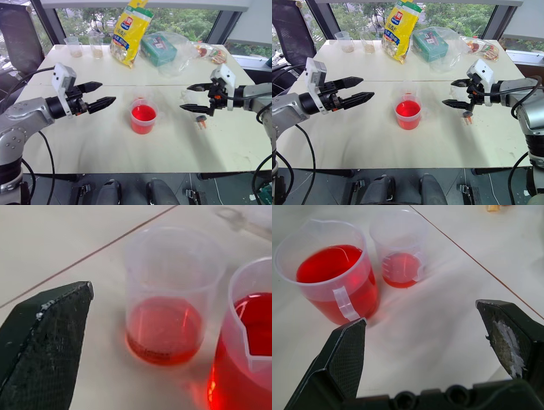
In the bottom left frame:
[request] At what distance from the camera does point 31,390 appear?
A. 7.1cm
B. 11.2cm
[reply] A.
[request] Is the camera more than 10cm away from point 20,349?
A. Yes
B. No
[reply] B.
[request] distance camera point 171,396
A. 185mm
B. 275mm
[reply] B.
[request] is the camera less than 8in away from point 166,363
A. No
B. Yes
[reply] A.
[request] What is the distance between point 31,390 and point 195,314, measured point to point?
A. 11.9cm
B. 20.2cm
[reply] B.
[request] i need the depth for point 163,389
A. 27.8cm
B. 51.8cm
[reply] A.
